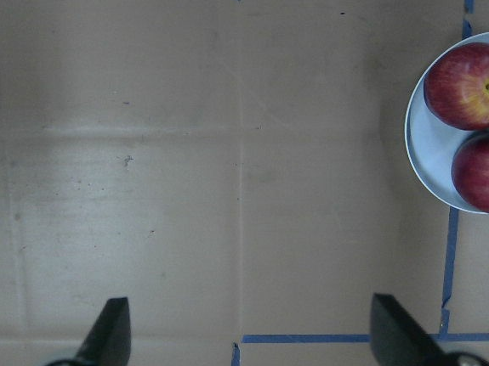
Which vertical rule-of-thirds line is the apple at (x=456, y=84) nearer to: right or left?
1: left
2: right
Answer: 2
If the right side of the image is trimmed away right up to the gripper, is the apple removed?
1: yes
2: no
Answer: 1
